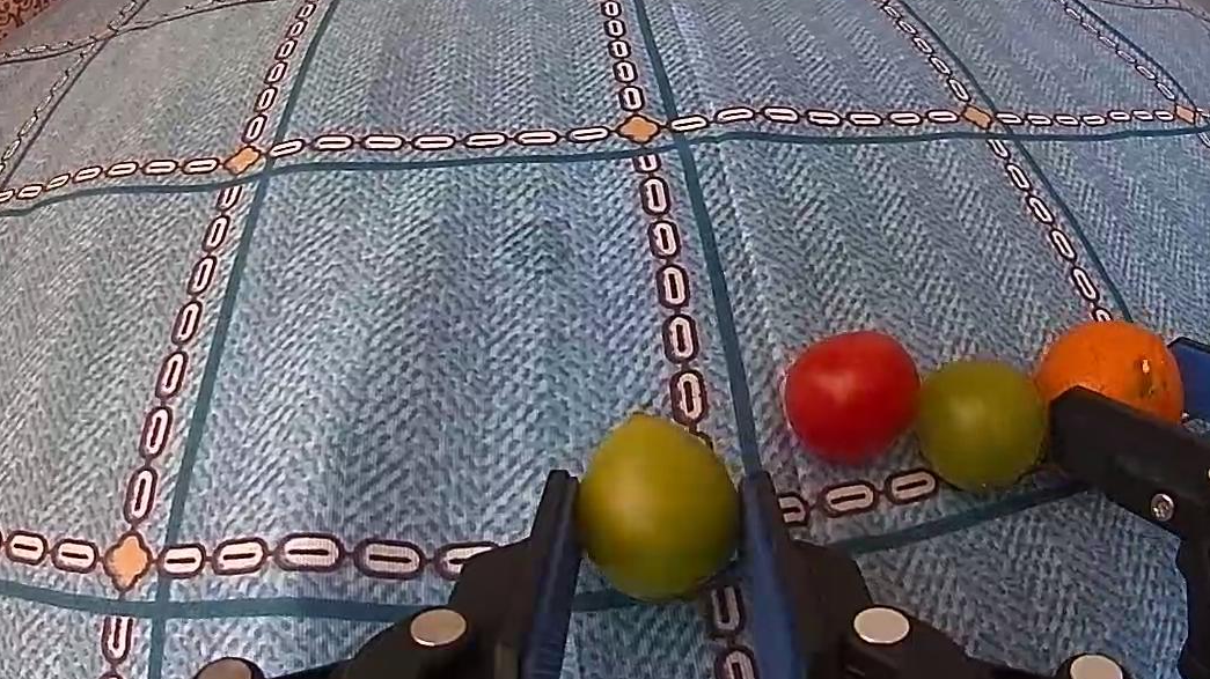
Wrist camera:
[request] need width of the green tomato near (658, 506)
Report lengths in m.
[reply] Roughly 0.029 m.
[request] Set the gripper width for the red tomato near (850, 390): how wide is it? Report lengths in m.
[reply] Roughly 0.028 m.
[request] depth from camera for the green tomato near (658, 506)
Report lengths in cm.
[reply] Roughly 11.0 cm.
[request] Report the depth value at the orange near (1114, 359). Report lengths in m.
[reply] Roughly 0.134 m.
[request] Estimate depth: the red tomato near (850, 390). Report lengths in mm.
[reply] Roughly 135 mm.
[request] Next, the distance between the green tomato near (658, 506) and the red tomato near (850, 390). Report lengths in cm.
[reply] Roughly 4.8 cm.
